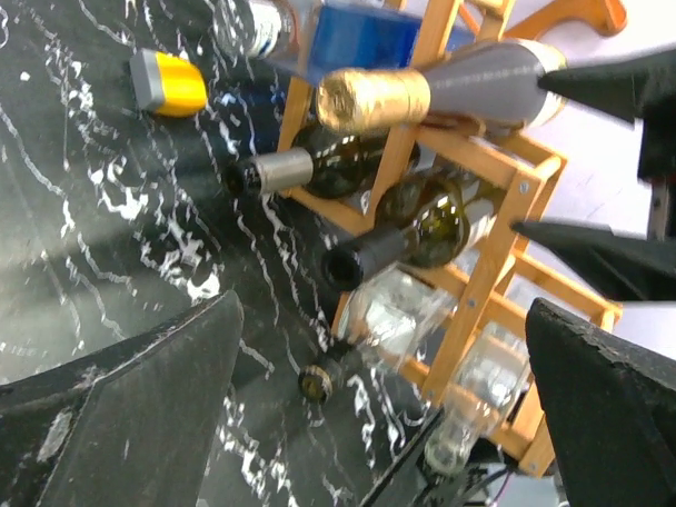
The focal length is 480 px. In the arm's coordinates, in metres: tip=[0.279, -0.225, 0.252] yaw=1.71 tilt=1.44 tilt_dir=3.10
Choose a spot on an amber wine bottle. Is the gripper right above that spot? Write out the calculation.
Amber wine bottle: at (436, 209)
Where the gripper would land: (52, 385)
Error right in the image ≈ 0.143 m
Error up in the image ≈ 0.125 m
Image right, in the arm's axes = (cos(yaw), sin(yaw)) = (cos(1.71), sin(1.71)) = (-0.139, 0.990)
Image up, in the arm's axes = (-sin(yaw), cos(yaw)) = (-0.990, -0.139)
Move = error right · image right + error up · image up = 0.143 · (-0.139, 0.990) + 0.125 · (-0.990, -0.139) = (-0.144, 0.124) m
Target = tip + move = (0.279, -0.225) + (-0.144, 0.124) = (0.135, -0.101) m
Length of the move = √((-0.144)² + 0.124²) = 0.190 m
Lined up (within 0.02 m)? 0.190 ≥ 0.02, so no
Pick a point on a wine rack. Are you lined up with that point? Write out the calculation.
Wine rack: at (512, 162)
Where the gripper would land: (52, 385)
Error right in the image ≈ 0.168 m
Error up in the image ≈ 0.158 m
Image right, in the arm's axes = (cos(yaw), sin(yaw)) = (cos(1.71), sin(1.71)) = (-0.139, 0.990)
Image up, in the arm's axes = (-sin(yaw), cos(yaw)) = (-0.990, -0.139)
Move = error right · image right + error up · image up = 0.168 · (-0.139, 0.990) + 0.158 · (-0.990, -0.139) = (-0.180, 0.144) m
Target = tip + move = (0.279, -0.225) + (-0.180, 0.144) = (0.099, -0.081) m
Length of the move = √((-0.180)² + 0.144²) = 0.231 m
Lined up (within 0.02 m)? 0.231 ≥ 0.02, so no
